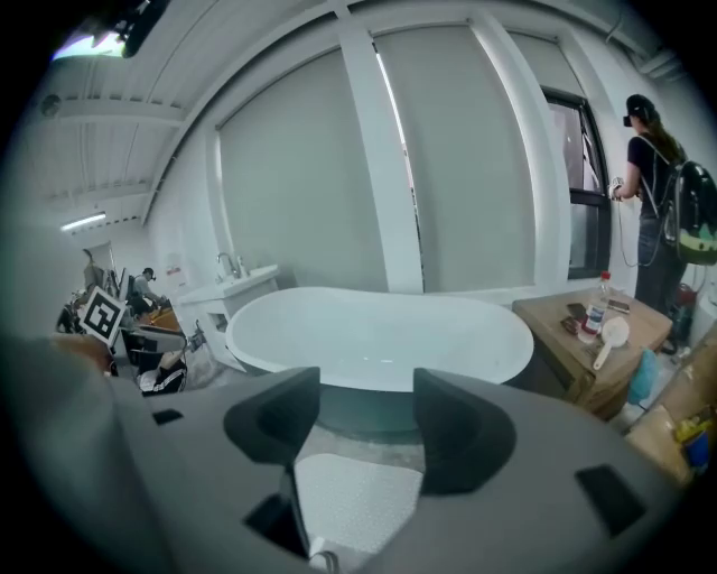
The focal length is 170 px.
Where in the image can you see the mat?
(353,493)

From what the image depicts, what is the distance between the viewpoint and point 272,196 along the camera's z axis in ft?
3.934

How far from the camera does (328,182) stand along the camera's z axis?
104.5cm

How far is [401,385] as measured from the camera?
0.383 meters

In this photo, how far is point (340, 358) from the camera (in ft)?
3.219

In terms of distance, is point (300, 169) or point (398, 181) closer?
point (398, 181)

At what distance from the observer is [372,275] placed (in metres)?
1.175

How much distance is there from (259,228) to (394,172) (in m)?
1.231

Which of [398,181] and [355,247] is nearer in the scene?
[398,181]

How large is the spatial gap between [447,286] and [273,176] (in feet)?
5.159

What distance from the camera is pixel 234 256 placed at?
153.8cm

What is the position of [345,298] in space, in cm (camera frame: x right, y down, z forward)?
(-11.9, 7.7, 104.8)

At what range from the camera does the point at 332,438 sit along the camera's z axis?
0.689m

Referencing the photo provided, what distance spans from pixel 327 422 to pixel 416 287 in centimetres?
81.9

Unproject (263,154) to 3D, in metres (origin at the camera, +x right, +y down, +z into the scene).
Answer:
(-0.854, -1.121, 1.091)

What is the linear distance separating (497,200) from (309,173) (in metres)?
1.264

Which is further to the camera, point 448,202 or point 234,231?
point 234,231

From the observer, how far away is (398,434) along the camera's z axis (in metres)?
0.625
